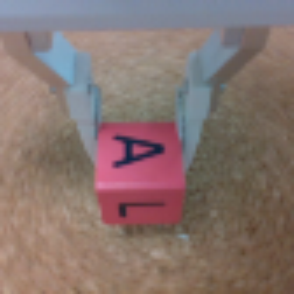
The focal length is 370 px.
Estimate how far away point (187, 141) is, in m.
0.164
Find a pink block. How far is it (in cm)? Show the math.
Pixel: (141, 176)
Edges: (96, 173), (183, 173)
Size in the image = 183 - 96 = 87 px
Actual size ~ 3.7 cm
Distance = focal length * actual size / size in the image = 370 * 3.7 / 87 = 15.7 cm
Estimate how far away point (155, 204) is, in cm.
16.7
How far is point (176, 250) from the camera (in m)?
0.185
